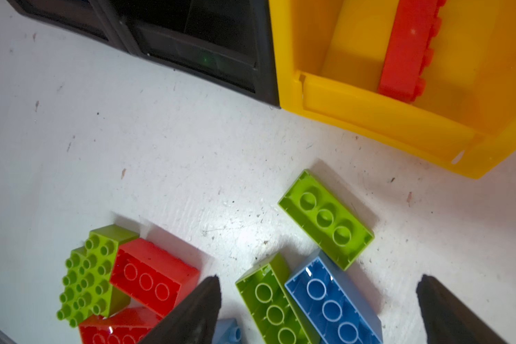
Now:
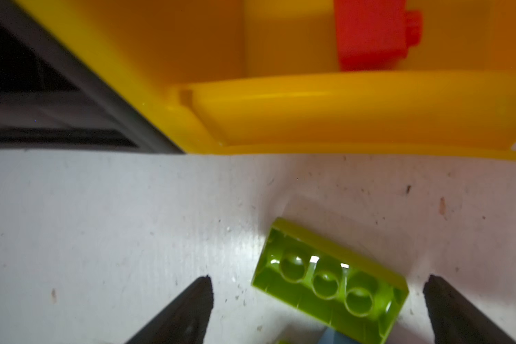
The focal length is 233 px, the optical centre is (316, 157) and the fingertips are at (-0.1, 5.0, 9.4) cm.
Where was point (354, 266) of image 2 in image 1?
[344, 215]
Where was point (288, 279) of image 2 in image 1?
[302, 208]
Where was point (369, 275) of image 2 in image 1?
[352, 223]
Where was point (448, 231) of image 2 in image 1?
[408, 214]
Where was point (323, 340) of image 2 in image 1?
[308, 258]
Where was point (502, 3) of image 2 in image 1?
[471, 92]
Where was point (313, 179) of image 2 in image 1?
[336, 154]
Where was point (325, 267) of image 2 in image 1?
[327, 208]
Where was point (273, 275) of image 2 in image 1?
[291, 204]
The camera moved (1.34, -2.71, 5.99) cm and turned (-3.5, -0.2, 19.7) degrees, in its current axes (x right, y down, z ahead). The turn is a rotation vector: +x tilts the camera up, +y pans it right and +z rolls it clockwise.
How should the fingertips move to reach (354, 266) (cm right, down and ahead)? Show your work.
Match in image 1: (344, 215)
Lens distortion: small
Without the rotation = (344, 215) rotated by (3.5, 0.2, -19.7) degrees = (360, 188)
Shift in y = 188 - 266 = -78 px
Pixels from centre = 188 - 157 = 31 px
Depth = (focal length * move down - pixels from centre * move ahead) / shift = (233 * (-2.71) - 31 * 5.99) / (-78) = (-631.43 - 185.69) / (-78) = -817.12 / (-78) = 10.5 cm
Right of the camera ~ 1.7 cm
Down from the camera ~ 4.6 cm
Offset = (right, down, depth) - fingertips = (1.7, 4.6, 10.5) - (-0.1, 5.0, 9.4) = (1.8, -0.4, 1.1) cm
Would closing now pinch that exact spot? maybe
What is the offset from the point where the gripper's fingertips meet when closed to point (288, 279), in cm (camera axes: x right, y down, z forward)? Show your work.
Match in image 1: (302, 208)
Lens distortion: small
Without the rotation = (302, 208) rotated by (3.5, 0.2, -19.7) degrees = (318, 195)
Shift in y = 195 - 279 = -84 px
Pixels from centre = 195 - 157 = 38 px
Depth = (focal length * move down - pixels from centre * move ahead) / shift = (233 * (-2.71) - 38 * 5.99) / (-84) = (-631.43 - 227.62) / (-84) = -859.05 / (-84) = 10.2 cm
Right of the camera ~ -1.2 cm
Down from the camera ~ 5.0 cm
Offset = (right, down, depth) - fingertips = (-1.2, 5.0, 10.2) - (-0.1, 5.0, 9.4) = (-1.1, 0.0, 0.8) cm
Would closing now pinch that exact spot? maybe
